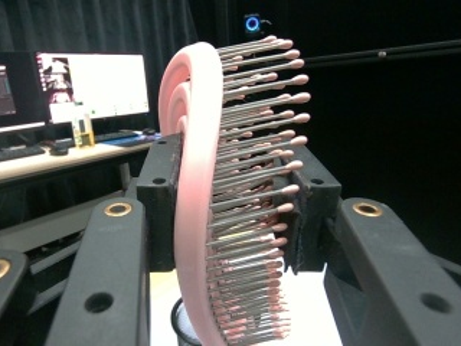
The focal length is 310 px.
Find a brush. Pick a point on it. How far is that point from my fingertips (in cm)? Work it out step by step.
Where the fingertips would meet: at (218, 159), depth ≈ 10.8 cm
Brush: at (231, 241), depth ≈ 9.1 cm
Forward = object depth - fingertip depth = 9.1 - 10.8 = -1.7 cm
Right of the fingertips ≈ 0.3 cm
Down from the fingertips ≈ 2.5 cm
Straight-line distance = sqrt(forward^2 + right^2 + down^2) = sqrt((-1.7)^2 + 0.3^2 + 2.5^2) = 3.0 cm
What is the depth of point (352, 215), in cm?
7.4
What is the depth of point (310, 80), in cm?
130.1
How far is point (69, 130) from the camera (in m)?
1.674
